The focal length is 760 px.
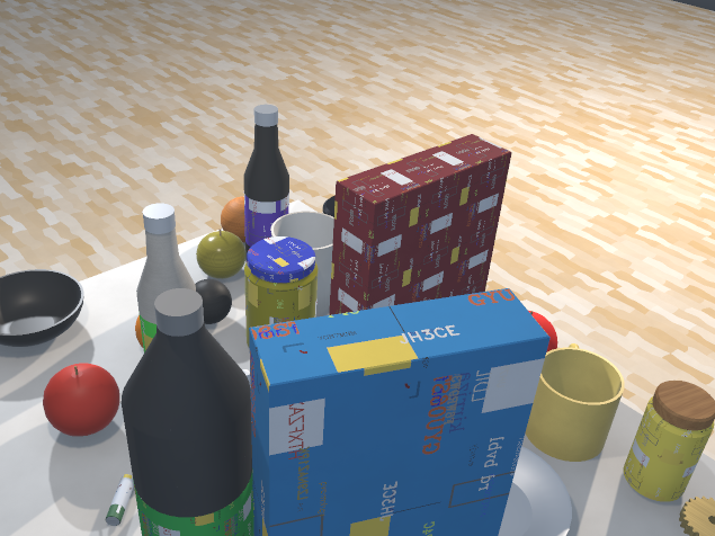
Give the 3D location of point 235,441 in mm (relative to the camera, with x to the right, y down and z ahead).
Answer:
(-83, 118, 516)

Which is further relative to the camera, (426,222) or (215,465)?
(426,222)

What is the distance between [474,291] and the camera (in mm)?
841

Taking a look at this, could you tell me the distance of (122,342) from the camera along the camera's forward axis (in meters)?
0.915

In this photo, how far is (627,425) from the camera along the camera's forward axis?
2.805 feet

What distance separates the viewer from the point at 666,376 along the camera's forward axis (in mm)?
1915

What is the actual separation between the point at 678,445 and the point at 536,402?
0.141m

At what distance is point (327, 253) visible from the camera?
0.919 metres

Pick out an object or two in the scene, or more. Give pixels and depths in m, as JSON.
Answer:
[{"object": "jar", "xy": [670, 440], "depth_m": 0.719}, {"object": "bottle", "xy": [189, 438], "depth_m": 0.488}, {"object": "bowl", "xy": [26, 307], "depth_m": 0.950}, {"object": "battery", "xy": [119, 500], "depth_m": 0.707}]

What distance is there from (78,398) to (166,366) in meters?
0.315

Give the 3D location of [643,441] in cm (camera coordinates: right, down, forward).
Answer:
(27.7, 16.8, 74.6)

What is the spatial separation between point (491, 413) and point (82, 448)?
1.561 feet

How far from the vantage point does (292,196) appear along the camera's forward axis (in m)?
2.563

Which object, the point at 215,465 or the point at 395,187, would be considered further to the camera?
the point at 395,187

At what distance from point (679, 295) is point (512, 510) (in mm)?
1670

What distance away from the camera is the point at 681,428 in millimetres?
710

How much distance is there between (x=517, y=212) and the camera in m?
2.564
